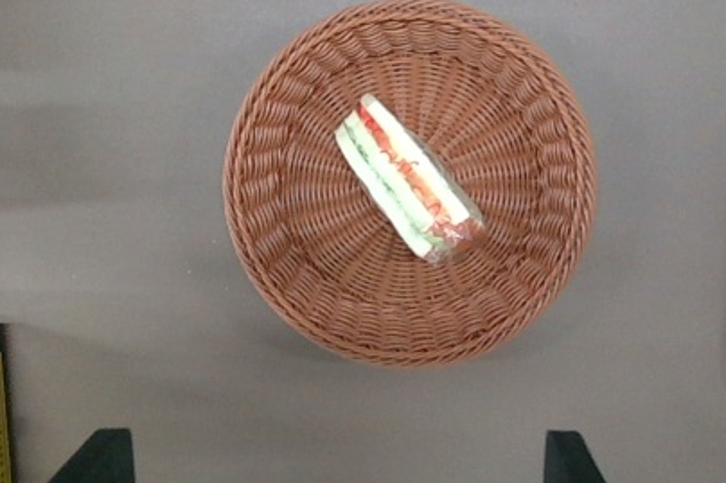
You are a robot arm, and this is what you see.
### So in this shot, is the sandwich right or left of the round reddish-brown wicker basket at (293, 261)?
right

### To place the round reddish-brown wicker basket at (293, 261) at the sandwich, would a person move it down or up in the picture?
up

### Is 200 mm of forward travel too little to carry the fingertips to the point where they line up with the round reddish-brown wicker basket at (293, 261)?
yes

